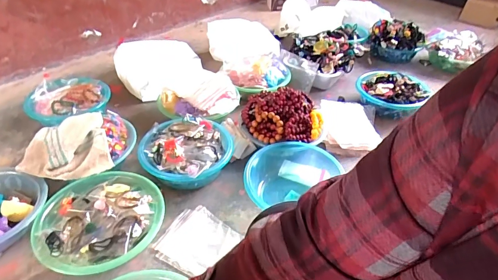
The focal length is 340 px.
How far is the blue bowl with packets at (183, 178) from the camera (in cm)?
84.3
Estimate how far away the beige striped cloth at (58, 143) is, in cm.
79.0
